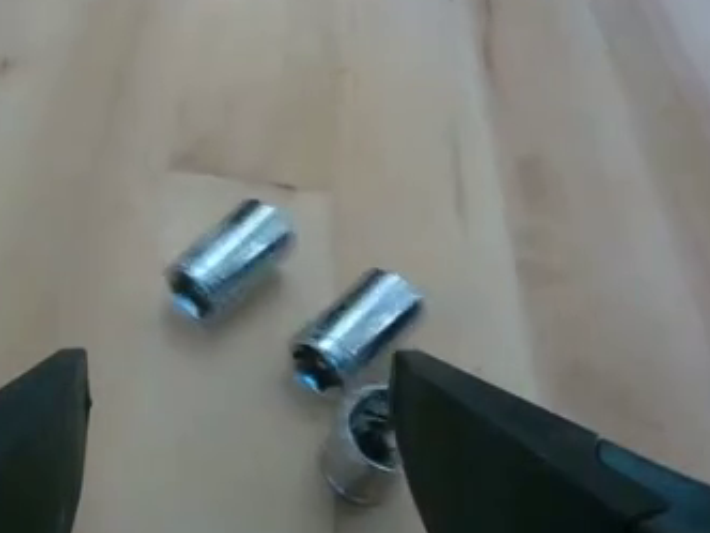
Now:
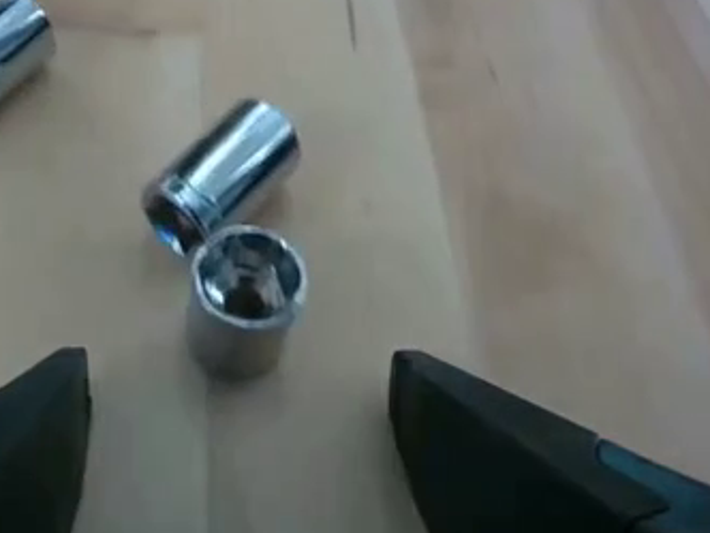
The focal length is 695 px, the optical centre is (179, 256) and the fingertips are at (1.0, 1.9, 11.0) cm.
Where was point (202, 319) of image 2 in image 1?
[338, 454]
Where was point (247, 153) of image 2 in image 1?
[379, 315]
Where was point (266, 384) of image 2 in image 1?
[381, 514]
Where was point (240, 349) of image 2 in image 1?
[364, 482]
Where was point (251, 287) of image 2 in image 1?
[376, 432]
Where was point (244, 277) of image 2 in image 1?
[373, 422]
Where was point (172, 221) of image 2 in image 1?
[311, 363]
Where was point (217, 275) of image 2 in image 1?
[356, 421]
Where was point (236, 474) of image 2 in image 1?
out of view
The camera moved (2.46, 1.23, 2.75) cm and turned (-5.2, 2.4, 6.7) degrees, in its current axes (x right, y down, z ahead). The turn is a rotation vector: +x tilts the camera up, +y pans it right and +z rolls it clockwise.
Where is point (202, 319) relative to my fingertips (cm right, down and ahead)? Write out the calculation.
Same point in image 1: (338, 454)
Lens distortion: small
Corrected for the turn = (338, 454) rotated by (5.2, -2.4, -6.7) degrees = (323, 369)
Disparity in x = 323 − 202 = 121 px
Pixels from centre = 323 − 179 = 144 px
Depth = (focal length × move right − pixels from centre × move ahead) / disparity = (695 × 2.46 − 144 × 2.75) / 121 = (1709.7 − 396) / 121 = 1313.7 / 121 = 10.9 cm
Right of the camera = (x − centre x) × depth / focal length = (202 − 179) × 10.9 / 695 = 0.4 cm
Down from the camera = (y − centre y) × depth / focal length = (319 − 256) × 10.9 / 695 = 1.0 cm
From the fingertips = (right, down, depth) − fingertips = (0.4, 1.0, 10.9) − (1.0, 1.9, 11.0) = (-0.6, -0.9, -0.1) cm
Would the fingertips close on that exact spot? yes
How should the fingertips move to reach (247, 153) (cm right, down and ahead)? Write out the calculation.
Same point in image 1: (379, 315)
Lens distortion: small
Corrected for the turn = (379, 315) rotated by (5.2, -2.4, -6.7) degrees = (349, 230)
Disparity in x = 349 − 247 = 102 px
Pixels from centre = 349 − 179 = 170 px
Depth = (focal length × move right − pixels from centre × move ahead) / disparity = (695 × 2.46 − 170 × 2.75) / 102 = (1709.7 − 467.5) / 102 = 1242.2 / 102 = 12.2 cm
Right of the camera = (x − centre x) × depth / focal length = (247 − 179) × 12.2 / 695 = 1.2 cm
Down from the camera = (y − centre y) × depth / focal length = (153 − 256) × 12.2 / 695 = -1.8 cm
From the fingertips = (right, down, depth) − fingertips = (1.2, -1.8, 12.2) − (1.0, 1.9, 11.0) = (0.2, -3.7, 1.2) cm
Would the fingertips close on that exact spot? no
